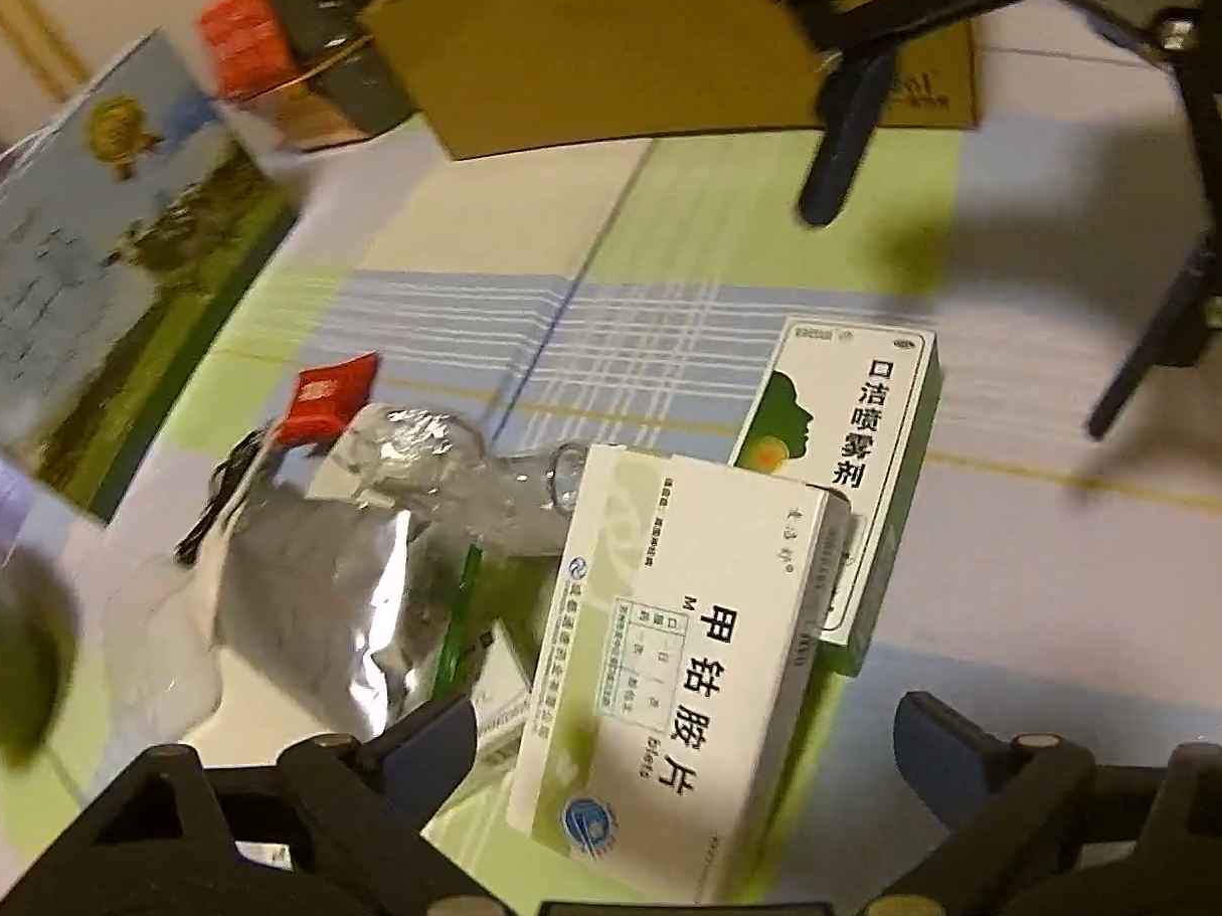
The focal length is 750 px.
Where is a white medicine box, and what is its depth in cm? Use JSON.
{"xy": [682, 674], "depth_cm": 19.3}
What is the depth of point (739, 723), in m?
0.185
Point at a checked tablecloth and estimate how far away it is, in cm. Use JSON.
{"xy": [1101, 583], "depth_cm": 21.5}
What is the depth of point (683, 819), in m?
0.188
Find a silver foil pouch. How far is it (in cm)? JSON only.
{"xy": [328, 601], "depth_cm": 23.3}
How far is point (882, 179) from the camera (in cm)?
33.2
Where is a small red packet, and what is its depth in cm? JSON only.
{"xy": [323, 397], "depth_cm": 34.0}
